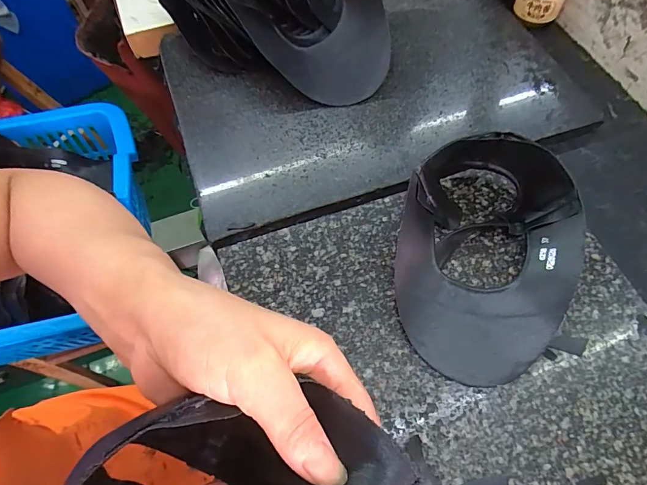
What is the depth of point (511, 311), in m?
0.30
